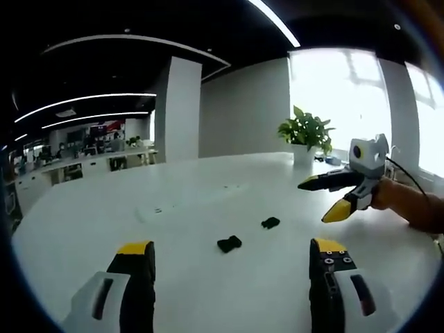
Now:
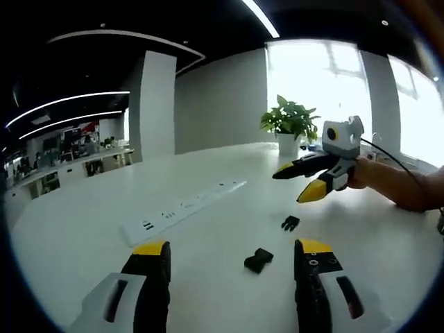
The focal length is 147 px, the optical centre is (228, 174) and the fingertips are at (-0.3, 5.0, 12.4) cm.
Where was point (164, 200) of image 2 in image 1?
[181, 200]
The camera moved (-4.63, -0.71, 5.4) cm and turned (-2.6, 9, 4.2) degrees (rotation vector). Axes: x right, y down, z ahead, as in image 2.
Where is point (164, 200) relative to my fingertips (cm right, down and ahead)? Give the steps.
Match in image 1: (181, 200)
Lens distortion: too large to triangulate
Depth by eye ≈ 26.9 cm
Right of the camera ≈ -12.8 cm
Down from the camera ≈ 5.1 cm
Offset = (right, down, depth) − fingertips = (-12.8, 5.1, 26.9) − (-0.3, 5.0, 12.4) = (-12.5, 0.1, 14.5) cm
Between the fingers? no
